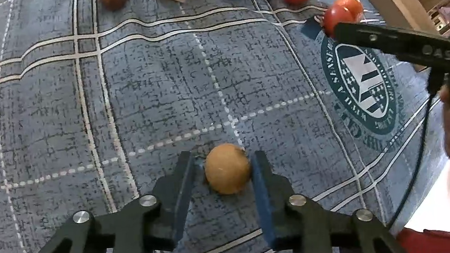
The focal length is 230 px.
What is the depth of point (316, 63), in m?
0.179
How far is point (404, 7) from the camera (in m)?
0.345
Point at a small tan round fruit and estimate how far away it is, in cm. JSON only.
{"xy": [227, 169], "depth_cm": 11.0}
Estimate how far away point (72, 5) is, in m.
0.137
